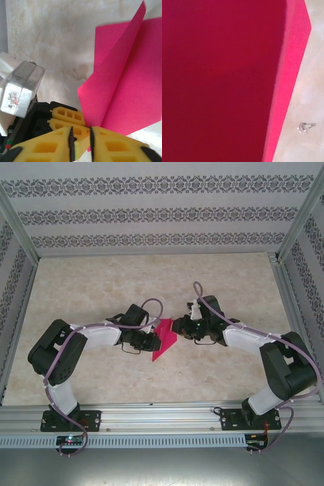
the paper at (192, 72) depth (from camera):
9.2 cm
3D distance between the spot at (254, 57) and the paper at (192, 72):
2.8 cm
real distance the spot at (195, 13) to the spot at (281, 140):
6.9 cm
